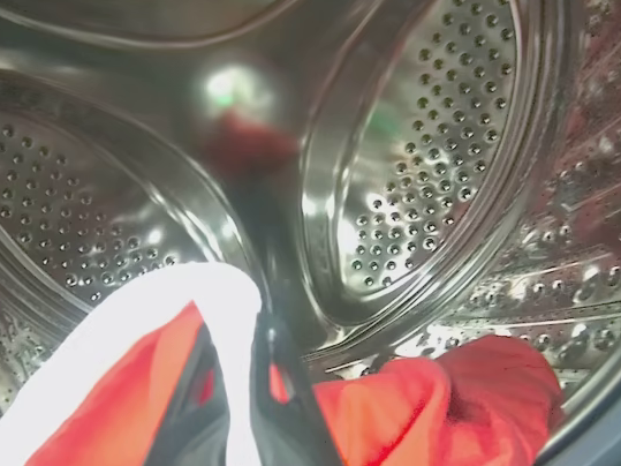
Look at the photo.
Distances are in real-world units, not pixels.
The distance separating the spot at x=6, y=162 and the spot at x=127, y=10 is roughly fourteen centimetres.
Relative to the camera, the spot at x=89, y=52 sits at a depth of thirty-eight centimetres.
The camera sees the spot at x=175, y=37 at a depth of thirty-nine centimetres.
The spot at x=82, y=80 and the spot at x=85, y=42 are three centimetres apart.
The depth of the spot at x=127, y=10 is thirty-seven centimetres.
